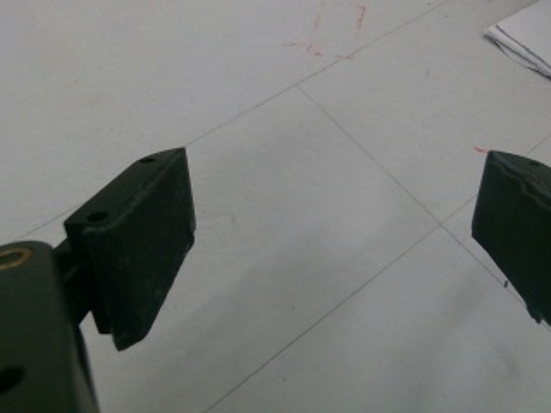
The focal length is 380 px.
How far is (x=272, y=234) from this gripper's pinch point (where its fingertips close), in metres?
0.041

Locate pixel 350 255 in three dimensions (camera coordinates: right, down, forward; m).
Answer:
(0.027, 0.018, 0.134)

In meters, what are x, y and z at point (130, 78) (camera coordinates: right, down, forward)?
(-0.069, -0.062, 0.186)

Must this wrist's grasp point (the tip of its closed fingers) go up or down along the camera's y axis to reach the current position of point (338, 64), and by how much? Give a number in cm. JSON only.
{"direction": "up", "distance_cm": 6.5}

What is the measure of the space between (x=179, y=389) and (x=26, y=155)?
0.120 m

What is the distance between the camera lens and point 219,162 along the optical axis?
159 millimetres

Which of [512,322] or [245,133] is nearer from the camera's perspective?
[512,322]

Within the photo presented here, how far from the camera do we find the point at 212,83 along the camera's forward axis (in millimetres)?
181

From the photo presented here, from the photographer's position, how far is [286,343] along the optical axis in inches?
4.82

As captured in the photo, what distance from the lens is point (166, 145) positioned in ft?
0.543

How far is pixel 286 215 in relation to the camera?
5.68 inches

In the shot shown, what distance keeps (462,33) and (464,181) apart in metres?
0.091

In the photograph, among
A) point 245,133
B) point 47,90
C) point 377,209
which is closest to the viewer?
point 377,209

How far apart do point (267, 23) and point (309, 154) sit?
0.087 m

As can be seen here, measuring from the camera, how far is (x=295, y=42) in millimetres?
190

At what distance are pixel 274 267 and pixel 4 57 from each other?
0.178 meters

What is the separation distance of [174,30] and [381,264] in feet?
0.527

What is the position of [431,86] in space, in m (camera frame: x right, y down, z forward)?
(0.073, -0.056, 0.169)

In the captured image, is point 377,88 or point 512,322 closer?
point 512,322

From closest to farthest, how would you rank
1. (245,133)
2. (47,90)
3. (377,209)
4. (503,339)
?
(503,339) < (377,209) < (245,133) < (47,90)

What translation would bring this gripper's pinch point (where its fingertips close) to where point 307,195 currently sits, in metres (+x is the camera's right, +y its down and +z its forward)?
(-0.002, 0.000, 0.041)

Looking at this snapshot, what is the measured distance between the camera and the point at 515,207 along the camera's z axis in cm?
7.9

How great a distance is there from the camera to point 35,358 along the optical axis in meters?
0.052

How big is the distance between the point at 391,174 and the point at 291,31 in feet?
0.322

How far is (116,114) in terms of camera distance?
176 millimetres

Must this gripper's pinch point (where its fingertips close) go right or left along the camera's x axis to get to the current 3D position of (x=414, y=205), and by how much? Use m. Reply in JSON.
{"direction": "right", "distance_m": 0.039}

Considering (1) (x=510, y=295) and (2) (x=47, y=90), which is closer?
(1) (x=510, y=295)
